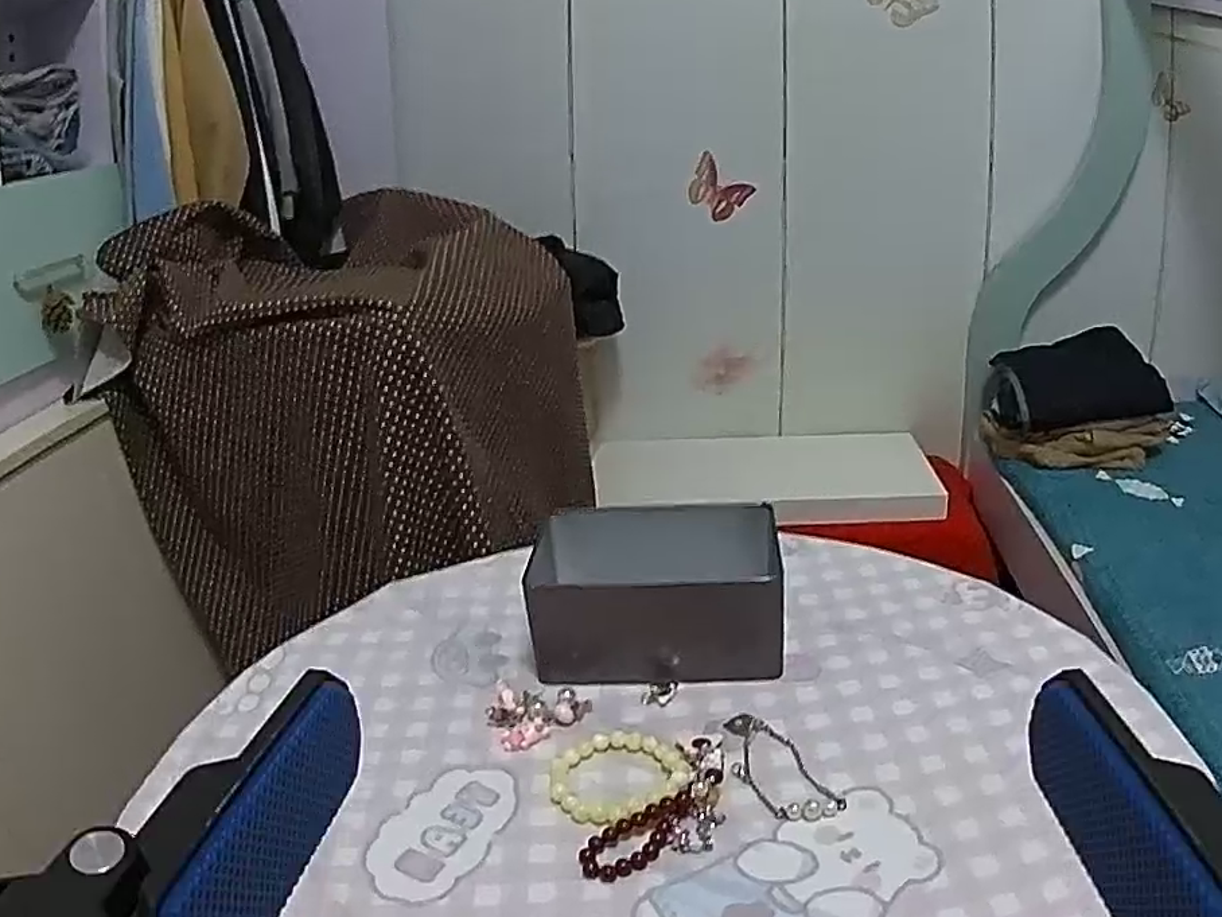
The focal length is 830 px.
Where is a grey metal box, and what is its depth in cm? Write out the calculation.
Pixel: (654, 591)
Endpoints: (525, 597), (782, 590)
Span in the image = √((782 − 525)² + (597 − 590)²) = 257 px
Actual span ≈ 13.9 cm
Depth = focal length × actual span / span in the image = 830 × 13.9 / 257 = 44.9 cm
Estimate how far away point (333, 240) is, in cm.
141.3
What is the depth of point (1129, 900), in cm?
7.4
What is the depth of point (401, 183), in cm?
149.6
